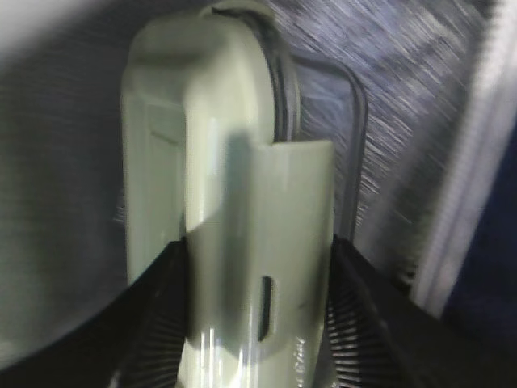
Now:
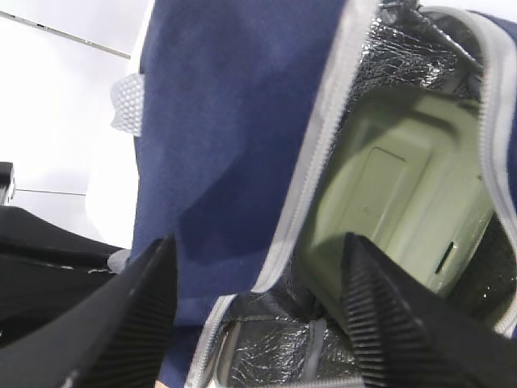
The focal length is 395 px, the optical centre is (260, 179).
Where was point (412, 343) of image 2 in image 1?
on the gripper
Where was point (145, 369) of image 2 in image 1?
on the gripper
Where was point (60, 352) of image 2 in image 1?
on the gripper
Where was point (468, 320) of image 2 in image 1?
on the gripper
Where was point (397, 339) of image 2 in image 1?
on the gripper
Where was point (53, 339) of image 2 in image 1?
on the gripper
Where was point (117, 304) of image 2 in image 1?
on the gripper
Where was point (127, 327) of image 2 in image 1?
on the gripper
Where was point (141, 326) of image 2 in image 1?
on the gripper
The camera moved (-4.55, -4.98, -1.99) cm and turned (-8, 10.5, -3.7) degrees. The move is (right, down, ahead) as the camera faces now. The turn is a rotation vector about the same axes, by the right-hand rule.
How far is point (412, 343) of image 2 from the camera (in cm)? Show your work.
Match in image 1: it moves with the camera, so can't triangulate
Depth ≈ 7.2 cm
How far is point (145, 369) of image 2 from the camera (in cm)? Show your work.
Match in image 1: it moves with the camera, so can't triangulate
Depth ≈ 9.3 cm
